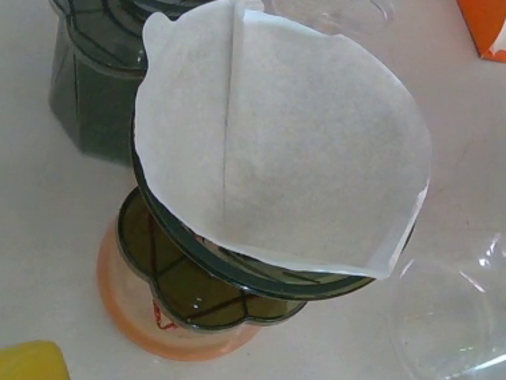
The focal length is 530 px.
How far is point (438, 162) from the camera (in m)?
0.444
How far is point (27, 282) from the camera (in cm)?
27.5
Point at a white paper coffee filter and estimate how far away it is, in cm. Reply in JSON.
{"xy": [279, 146], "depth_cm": 21.6}
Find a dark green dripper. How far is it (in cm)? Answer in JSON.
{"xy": [244, 280], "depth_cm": 15.3}
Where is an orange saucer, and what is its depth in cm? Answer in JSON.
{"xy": [151, 328], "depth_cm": 28.6}
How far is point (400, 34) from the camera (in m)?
0.496
